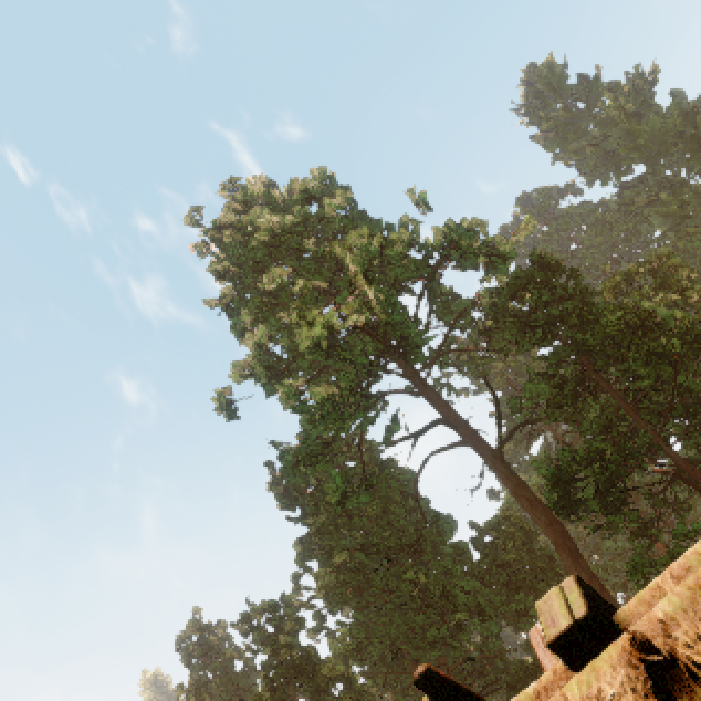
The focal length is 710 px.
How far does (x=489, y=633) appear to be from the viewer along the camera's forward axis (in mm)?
41005

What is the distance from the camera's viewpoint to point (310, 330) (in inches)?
1470

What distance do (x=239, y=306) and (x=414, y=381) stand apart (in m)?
13.8

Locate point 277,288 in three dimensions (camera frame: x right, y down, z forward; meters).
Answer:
(-4.94, -3.84, 44.88)

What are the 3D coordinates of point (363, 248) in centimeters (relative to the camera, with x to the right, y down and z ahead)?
(33, -548, 4007)

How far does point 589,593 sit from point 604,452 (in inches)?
1172

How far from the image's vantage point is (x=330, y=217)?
48.5m

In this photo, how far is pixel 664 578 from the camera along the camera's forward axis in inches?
130

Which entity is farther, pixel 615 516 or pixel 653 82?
pixel 653 82

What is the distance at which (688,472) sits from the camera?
32807mm

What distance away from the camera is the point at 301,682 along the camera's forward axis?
41010 mm

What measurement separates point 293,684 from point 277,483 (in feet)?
56.2

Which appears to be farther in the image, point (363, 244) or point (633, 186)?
point (633, 186)

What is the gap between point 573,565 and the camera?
118 ft

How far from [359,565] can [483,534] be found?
839cm

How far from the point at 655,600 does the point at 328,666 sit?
38546 millimetres

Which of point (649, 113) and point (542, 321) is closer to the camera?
point (542, 321)

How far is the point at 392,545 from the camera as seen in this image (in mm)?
45575

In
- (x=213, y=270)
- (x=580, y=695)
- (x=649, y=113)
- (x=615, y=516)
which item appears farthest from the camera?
(x=649, y=113)

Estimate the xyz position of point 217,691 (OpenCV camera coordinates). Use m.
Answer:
(-9.78, 24.79, 49.07)

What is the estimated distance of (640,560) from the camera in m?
31.0

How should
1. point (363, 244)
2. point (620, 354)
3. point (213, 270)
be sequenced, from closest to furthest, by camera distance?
point (620, 354)
point (363, 244)
point (213, 270)

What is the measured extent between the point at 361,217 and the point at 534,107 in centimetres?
5005
